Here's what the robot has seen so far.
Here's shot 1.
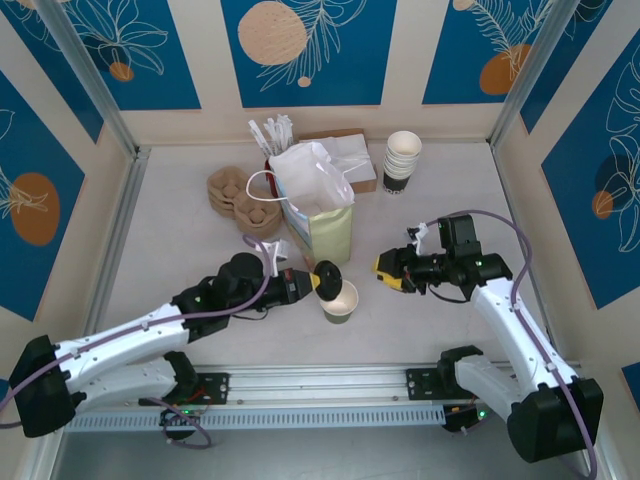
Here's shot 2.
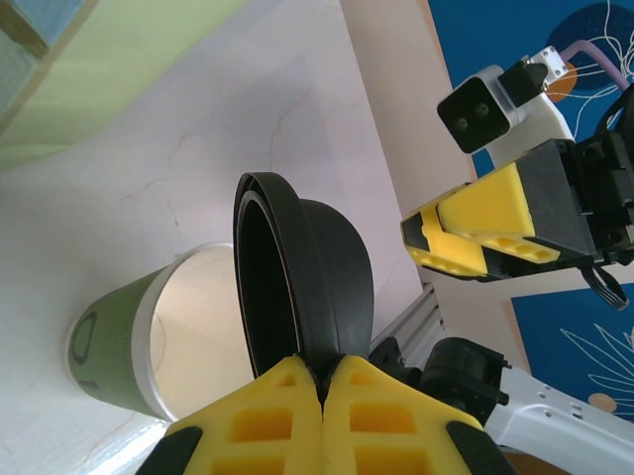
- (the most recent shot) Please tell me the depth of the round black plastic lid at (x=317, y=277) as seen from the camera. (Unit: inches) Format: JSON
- {"result_in": 3.5}
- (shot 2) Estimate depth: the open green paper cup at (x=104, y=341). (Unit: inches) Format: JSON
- {"result_in": 7.0}
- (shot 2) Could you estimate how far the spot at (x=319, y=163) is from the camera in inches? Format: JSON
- {"result_in": 19.2}
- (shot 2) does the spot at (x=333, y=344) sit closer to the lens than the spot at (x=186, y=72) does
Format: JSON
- {"result": true}
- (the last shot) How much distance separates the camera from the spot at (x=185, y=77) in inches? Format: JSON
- {"result_in": 13.4}
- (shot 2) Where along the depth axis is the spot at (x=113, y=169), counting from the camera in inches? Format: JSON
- {"result_in": 10.5}
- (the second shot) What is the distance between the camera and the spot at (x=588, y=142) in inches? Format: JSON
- {"result_in": 8.1}
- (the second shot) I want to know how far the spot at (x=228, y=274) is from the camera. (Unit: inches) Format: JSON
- {"result_in": 8.4}
